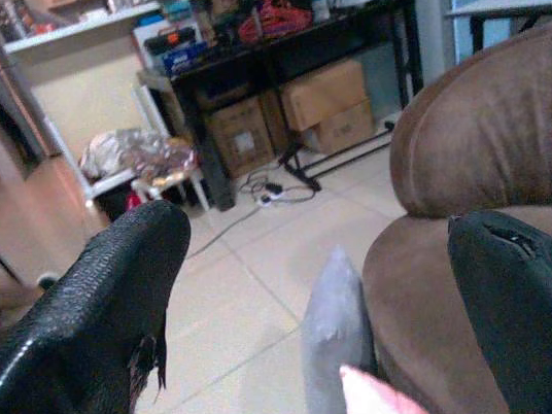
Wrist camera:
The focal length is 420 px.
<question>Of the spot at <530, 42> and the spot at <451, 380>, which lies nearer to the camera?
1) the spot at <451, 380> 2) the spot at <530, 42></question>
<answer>1</answer>
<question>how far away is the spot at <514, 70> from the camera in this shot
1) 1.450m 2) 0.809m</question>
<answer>2</answer>
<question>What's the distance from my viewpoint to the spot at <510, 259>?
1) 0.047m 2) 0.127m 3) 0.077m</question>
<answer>3</answer>
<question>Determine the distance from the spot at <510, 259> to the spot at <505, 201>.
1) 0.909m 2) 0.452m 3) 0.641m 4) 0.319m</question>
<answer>1</answer>
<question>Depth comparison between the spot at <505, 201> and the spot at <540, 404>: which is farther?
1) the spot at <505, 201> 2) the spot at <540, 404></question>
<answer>1</answer>
